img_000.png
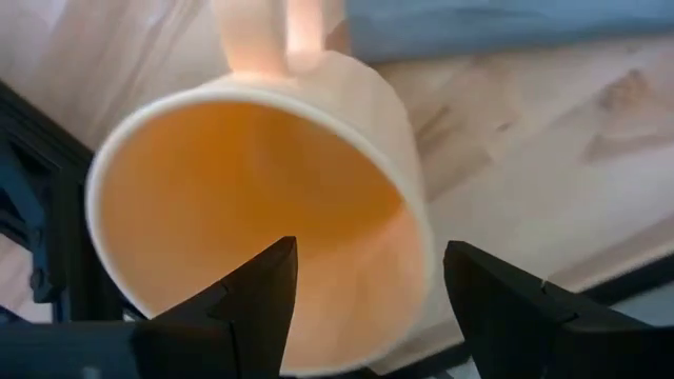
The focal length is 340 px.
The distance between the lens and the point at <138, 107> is 0.185 m.
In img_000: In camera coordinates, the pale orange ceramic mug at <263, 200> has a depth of 0.182 m.
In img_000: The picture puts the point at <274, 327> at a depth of 0.081 m.
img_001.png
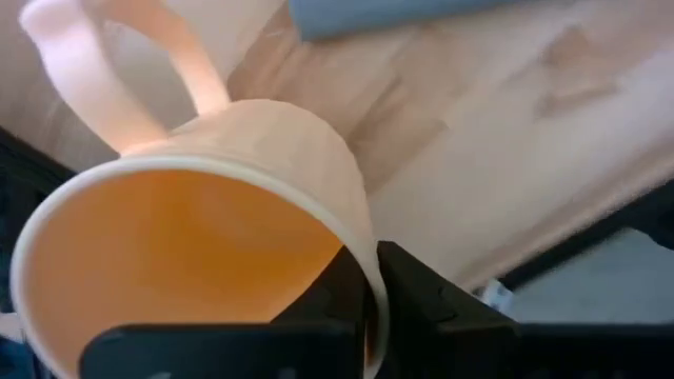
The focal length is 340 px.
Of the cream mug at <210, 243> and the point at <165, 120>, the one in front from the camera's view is the cream mug at <210, 243>.
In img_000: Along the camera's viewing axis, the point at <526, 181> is 0.194 m out.
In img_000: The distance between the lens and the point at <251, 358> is 0.066 m.
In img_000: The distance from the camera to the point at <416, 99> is 0.173 m.
